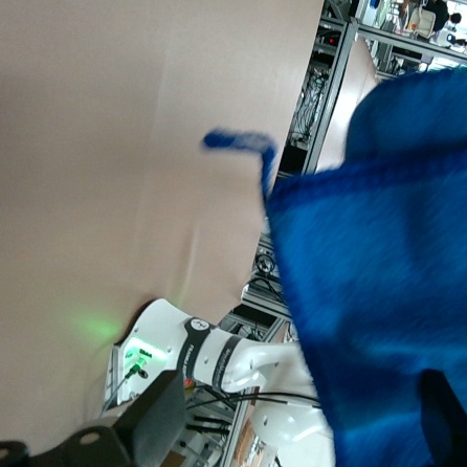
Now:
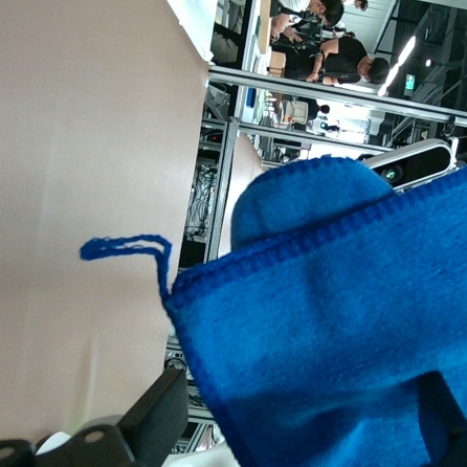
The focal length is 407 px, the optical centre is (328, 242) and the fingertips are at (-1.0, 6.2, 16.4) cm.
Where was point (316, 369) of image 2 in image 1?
[402, 308]
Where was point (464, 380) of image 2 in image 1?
out of view
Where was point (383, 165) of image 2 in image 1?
out of view
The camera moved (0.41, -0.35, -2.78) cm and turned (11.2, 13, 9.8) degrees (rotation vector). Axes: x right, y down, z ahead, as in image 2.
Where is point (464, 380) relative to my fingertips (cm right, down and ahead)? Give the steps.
Same point in image 1: out of view, so can't triangulate
Depth by eye ≈ 14.4 cm
Right of the camera = (x - centre x) * depth / focal length = (464 - 328) * 14.4 / 407 = 4.8 cm
Down from the camera = (y - centre y) * depth / focal length = (380 - 242) * 14.4 / 407 = 4.9 cm
From the fingertips = (right, down, depth) - fingertips = (4.8, 4.9, 14.4) - (-1.0, 6.2, 16.4) = (5.8, -1.3, -2.0) cm
Would the fingertips close on that exact spot? no
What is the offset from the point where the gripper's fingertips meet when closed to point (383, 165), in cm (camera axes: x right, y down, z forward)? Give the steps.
Same point in image 1: out of view, so can't triangulate
Depth by eye ≈ 29.6 cm
Right of the camera = (x - centre x) * depth / focal length = (383 - 328) * 29.6 / 407 = 4.0 cm
Down from the camera = (y - centre y) * depth / focal length = (165 - 242) * 29.6 / 407 = -5.6 cm
From the fingertips = (right, down, depth) - fingertips = (4.0, -5.6, 29.6) - (-1.0, 6.2, 16.4) = (5.0, -11.8, 13.2) cm
Would the fingertips close on that exact spot? no
